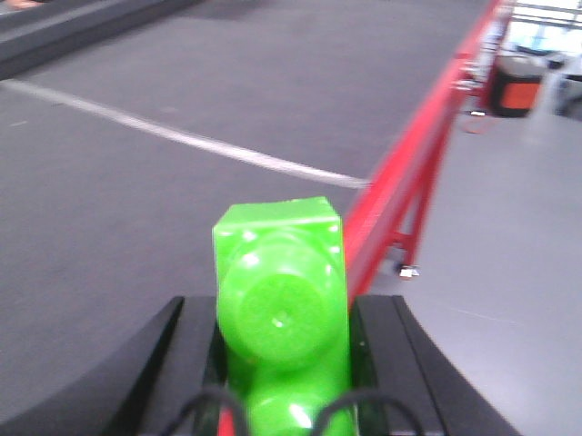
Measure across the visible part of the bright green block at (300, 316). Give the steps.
Real size ≈ 2.9 cm
Edge pixels: (219, 323), (347, 313)
Size in the image = √((347 - 219)² + (323 - 313)²) = 128 px
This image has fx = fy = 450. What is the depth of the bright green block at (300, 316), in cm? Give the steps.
Distance = focal length · real size / size in the image = 450 · 2.9 / 128 = 10.2 cm
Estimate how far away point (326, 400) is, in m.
0.104
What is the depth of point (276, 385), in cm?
10.4
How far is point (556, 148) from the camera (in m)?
2.404
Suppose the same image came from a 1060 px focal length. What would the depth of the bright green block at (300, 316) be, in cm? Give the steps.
Distance = focal length · real size / size in the image = 1060 · 2.9 / 128 = 24.0 cm
